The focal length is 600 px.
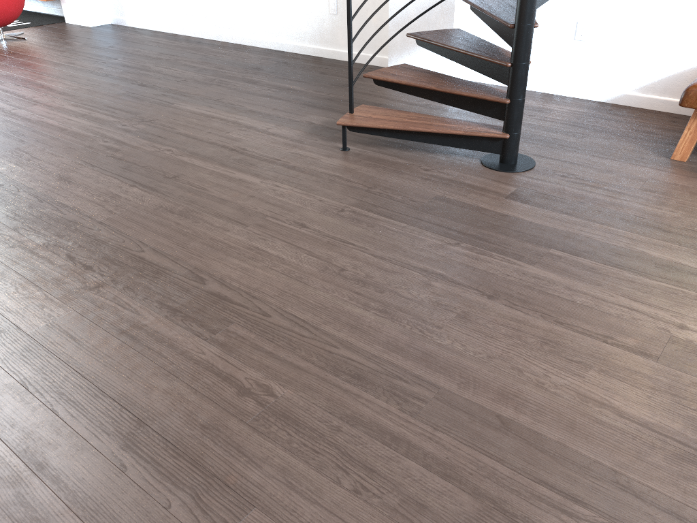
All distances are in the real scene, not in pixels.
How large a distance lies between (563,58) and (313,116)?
6.21ft

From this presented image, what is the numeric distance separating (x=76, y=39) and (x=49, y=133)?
3515mm

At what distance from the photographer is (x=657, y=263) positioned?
8.06ft

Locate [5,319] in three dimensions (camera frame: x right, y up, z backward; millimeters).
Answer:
(-1266, -215, -2231)

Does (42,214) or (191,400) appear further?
(42,214)

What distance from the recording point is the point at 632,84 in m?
4.21

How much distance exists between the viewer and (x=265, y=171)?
11.1ft

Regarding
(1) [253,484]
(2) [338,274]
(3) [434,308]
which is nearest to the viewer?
(1) [253,484]

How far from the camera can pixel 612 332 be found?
208 centimetres

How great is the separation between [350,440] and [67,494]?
75 centimetres

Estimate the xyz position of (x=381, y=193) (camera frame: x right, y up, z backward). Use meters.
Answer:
(0.17, 0.35, -3.11)

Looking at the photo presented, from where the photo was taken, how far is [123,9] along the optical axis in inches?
297

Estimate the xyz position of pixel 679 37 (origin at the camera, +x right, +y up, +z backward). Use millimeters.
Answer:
(2147, 1454, -3914)

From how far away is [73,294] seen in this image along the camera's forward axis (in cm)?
236

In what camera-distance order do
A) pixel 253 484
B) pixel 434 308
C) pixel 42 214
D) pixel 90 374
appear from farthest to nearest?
pixel 42 214, pixel 434 308, pixel 90 374, pixel 253 484

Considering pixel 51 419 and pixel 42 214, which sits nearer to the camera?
pixel 51 419

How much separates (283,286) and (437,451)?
98 centimetres

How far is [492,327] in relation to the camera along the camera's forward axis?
2117mm

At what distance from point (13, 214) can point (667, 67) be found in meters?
4.07

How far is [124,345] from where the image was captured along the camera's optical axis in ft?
6.83

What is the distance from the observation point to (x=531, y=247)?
259 cm

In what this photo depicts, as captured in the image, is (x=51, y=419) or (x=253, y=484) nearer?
(x=253, y=484)

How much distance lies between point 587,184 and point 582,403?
5.46 ft
